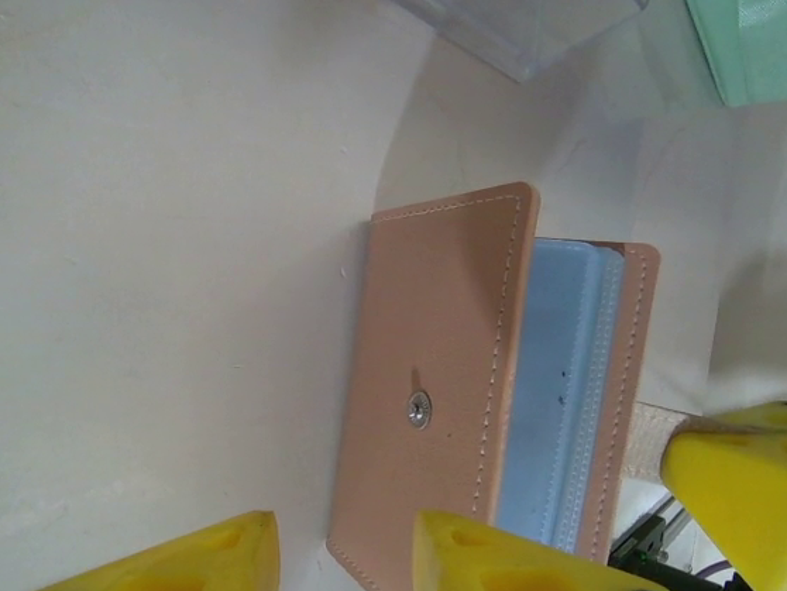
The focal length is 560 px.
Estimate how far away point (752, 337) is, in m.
0.61
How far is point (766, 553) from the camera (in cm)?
12.1
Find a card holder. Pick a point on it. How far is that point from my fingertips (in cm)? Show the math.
Where the fingertips would meet: at (345, 538), depth ≈ 9.4 cm
Card holder: at (428, 428), depth ≈ 13.2 cm
Ahead = object depth - fingertip depth = 13.2 - 9.4 = 3.8 cm
Right of the fingertips ≈ 2.0 cm
Down from the fingertips ≈ -1.2 cm
Total distance = sqrt(ahead^2 + right^2 + down^2) = sqrt(3.8^2 + 2.0^2 + (-1.2)^2) = 4.5 cm
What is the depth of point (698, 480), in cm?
13.7
